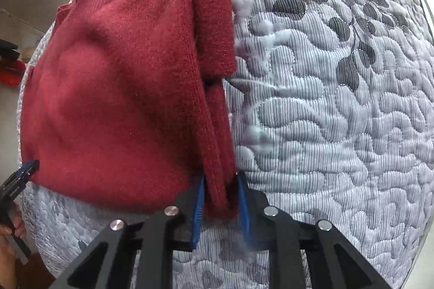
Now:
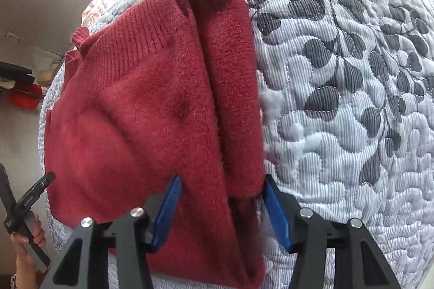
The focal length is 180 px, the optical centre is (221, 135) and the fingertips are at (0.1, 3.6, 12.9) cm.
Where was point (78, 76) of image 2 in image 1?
[68, 17]
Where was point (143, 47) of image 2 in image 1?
out of view
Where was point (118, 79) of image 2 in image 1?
[109, 2]
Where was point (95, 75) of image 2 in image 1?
[87, 7]
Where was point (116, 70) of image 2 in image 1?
out of view
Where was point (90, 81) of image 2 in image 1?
[81, 13]
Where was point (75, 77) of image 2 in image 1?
[64, 21]
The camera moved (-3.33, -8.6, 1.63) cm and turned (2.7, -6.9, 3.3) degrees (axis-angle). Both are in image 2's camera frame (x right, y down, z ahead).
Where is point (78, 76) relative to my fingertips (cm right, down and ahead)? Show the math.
Same point in image 1: (68, 17)
Lens distortion: too large to triangulate
Depth: about 16.3 cm
Right of the camera: about -18.0 cm
Down from the camera: about -7.5 cm
From the fingertips = (right, down, depth) - fingertips = (-18.0, -7.5, 16.3) - (0.1, 3.6, 12.9) = (-18.1, -11.1, 3.4) cm
Would closing now pinch that exact spot? no
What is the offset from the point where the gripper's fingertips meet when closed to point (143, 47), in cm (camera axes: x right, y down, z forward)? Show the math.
Same point in image 1: out of view, so can't triangulate
Depth: about 13.5 cm
Right of the camera: about -6.9 cm
Down from the camera: about -7.8 cm
From the fingertips = (right, down, depth) - fingertips = (-6.9, -7.8, 13.5) - (0.1, 3.6, 12.9) = (-7.0, -11.4, 0.6) cm
Would closing now pinch that exact spot? no
